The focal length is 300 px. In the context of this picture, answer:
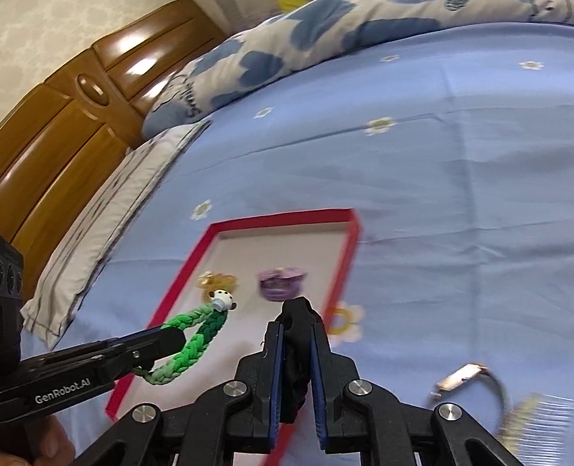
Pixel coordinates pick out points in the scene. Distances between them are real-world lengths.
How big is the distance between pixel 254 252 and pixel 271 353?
0.259 m

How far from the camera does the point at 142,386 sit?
0.923 feet

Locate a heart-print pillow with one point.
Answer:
(382,15)

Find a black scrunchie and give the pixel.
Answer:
(298, 357)

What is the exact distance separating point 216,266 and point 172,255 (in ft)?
0.396

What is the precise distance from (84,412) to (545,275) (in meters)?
0.559

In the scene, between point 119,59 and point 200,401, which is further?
point 119,59

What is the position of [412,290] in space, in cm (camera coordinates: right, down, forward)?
(10.2, 4.6, 22.4)

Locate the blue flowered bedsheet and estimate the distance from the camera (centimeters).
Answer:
[479,140], 28.7 centimeters

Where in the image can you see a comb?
(536, 429)

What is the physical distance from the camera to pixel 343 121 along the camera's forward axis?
18.20 inches

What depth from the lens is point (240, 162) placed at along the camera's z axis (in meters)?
0.545

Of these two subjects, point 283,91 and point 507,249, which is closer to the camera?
point 507,249

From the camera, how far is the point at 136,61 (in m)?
1.057

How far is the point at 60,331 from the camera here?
474 millimetres

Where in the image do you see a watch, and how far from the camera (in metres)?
(470, 377), 0.142 metres

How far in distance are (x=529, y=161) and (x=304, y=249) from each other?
273 mm

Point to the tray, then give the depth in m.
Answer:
(346,252), 0.260 m

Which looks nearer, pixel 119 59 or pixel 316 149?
pixel 316 149

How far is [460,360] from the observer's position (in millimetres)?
166

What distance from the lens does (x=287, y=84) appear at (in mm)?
744

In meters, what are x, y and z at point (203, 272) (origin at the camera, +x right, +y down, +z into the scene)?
(-0.110, 0.051, 0.377)

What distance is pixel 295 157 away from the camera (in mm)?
459
